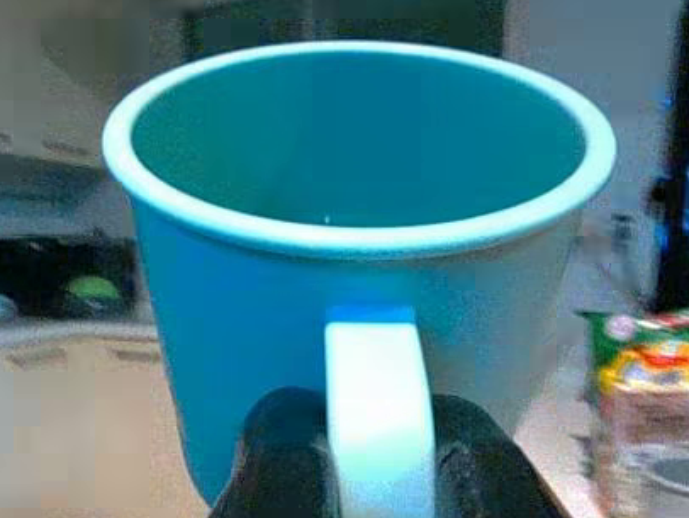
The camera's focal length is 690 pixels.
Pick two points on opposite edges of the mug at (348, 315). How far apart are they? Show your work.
Actual size ≈ 7.1 cm
Endpoints: (138, 241), (535, 381)
Apparent size = √((535 − 138)² + (381 − 241)²) = 421 px
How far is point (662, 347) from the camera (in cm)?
55.9
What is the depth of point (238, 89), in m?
0.133
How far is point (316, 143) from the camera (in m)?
0.148
